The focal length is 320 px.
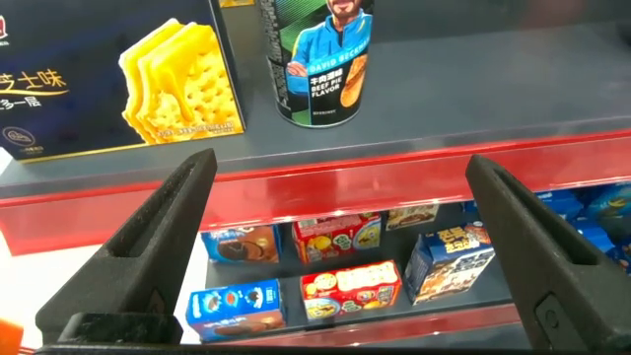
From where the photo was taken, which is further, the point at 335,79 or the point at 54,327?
the point at 335,79

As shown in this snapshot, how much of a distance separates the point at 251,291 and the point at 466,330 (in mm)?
360

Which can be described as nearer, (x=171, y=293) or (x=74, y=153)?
(x=171, y=293)

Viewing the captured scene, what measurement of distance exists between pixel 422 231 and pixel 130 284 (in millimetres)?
588

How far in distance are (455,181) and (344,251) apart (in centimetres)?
36.8

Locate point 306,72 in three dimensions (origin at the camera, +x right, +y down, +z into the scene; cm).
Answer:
(-0.5, -6.6, 19.6)

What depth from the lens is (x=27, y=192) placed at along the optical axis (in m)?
0.201

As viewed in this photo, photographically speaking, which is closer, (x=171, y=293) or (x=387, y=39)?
(x=171, y=293)

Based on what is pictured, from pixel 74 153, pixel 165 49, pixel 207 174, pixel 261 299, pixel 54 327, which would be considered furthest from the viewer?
pixel 261 299

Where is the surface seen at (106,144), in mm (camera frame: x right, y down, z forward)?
(-139, -25, 213)

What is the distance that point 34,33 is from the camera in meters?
0.159

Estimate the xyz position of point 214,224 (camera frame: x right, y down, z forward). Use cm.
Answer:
(-6.8, 2.9, 21.8)

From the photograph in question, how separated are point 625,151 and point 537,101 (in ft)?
0.219

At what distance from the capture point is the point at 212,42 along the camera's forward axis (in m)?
0.177

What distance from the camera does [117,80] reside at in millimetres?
182

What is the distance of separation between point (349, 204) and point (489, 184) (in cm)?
11.7

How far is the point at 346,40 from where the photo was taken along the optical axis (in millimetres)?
187

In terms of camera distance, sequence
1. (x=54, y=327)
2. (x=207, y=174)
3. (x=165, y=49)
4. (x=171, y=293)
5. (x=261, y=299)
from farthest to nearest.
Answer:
(x=261, y=299), (x=165, y=49), (x=207, y=174), (x=171, y=293), (x=54, y=327)

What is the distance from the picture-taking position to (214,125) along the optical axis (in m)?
0.217

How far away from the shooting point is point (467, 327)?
1.727ft

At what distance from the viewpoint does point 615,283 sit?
0.238 ft

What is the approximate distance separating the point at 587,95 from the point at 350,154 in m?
0.195

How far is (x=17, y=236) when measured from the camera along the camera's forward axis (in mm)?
207
